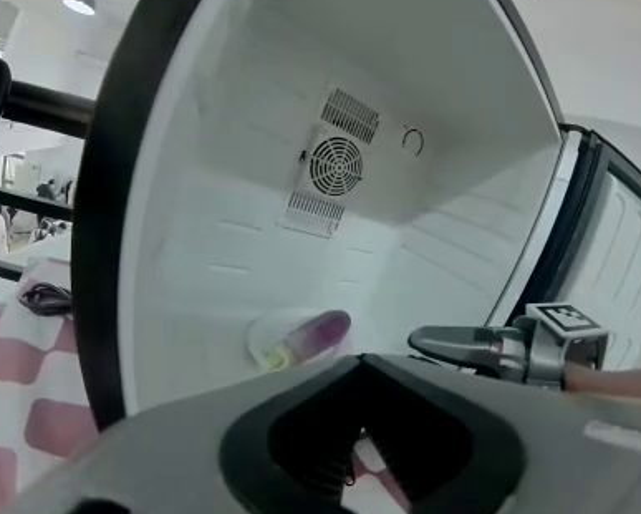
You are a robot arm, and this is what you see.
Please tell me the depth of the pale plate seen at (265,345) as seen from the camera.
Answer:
34.7cm
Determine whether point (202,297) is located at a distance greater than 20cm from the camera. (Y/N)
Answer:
Y
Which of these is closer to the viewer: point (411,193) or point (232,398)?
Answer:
Point (232,398)
